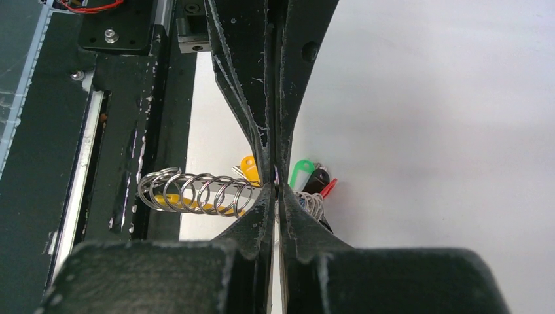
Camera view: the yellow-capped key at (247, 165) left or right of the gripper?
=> left
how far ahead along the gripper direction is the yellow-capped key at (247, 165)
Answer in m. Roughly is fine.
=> ~0.09 metres
